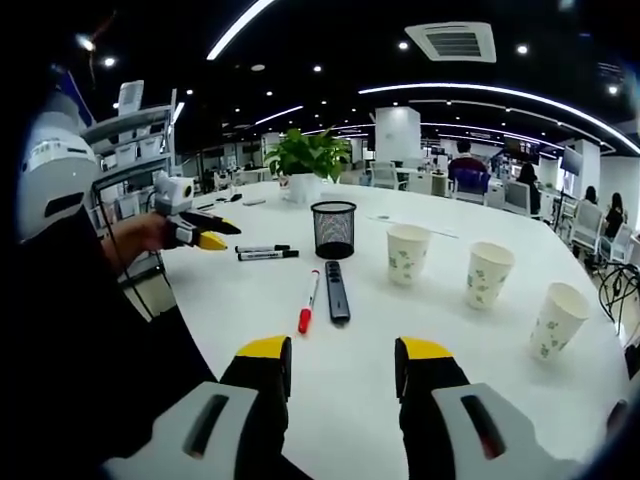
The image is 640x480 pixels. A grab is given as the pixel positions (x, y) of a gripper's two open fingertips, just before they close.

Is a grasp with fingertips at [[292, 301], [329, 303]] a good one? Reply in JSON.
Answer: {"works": false, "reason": "blocked"}

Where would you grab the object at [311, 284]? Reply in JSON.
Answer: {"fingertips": [[299, 300], [322, 301]]}

